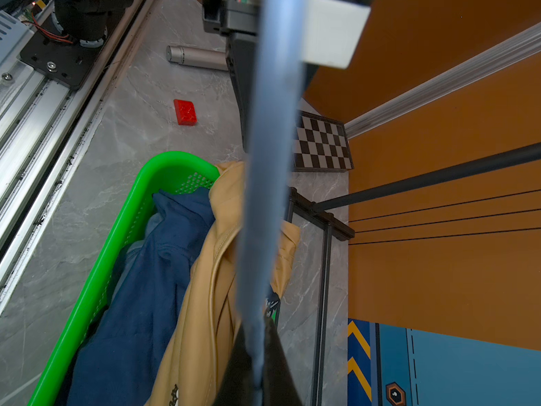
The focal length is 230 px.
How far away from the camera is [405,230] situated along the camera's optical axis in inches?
25.87

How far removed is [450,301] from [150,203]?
2.118 ft

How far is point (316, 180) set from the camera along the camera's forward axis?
2.306ft

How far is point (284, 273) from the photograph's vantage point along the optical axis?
0.38 metres

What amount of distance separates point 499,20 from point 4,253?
997mm

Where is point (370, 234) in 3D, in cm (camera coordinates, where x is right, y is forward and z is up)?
(30.4, 73.1, -8.8)

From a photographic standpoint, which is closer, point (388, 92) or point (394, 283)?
point (394, 283)

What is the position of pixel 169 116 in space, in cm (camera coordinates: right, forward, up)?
(-19.4, 42.7, 15.3)

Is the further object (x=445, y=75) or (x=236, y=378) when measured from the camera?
(x=445, y=75)

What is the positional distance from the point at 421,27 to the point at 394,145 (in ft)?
0.97

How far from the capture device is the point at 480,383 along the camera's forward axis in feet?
1.56

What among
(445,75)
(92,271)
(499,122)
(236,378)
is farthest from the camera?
(445,75)

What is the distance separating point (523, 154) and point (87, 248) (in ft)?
2.05

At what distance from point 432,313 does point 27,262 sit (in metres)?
0.75

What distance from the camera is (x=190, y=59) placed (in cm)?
45.8

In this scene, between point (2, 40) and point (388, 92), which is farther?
point (388, 92)

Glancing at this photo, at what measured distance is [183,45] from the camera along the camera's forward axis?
448 millimetres

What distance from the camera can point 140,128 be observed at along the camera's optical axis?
0.39 meters

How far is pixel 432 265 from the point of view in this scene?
23.15 inches

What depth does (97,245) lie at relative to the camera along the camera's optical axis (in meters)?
0.32

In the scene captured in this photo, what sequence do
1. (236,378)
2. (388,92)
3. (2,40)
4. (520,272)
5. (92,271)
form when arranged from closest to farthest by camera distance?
(236,378), (92,271), (2,40), (520,272), (388,92)

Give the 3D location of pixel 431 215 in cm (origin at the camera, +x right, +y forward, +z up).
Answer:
(41.4, 62.4, -2.8)

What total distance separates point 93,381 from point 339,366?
56.9 centimetres
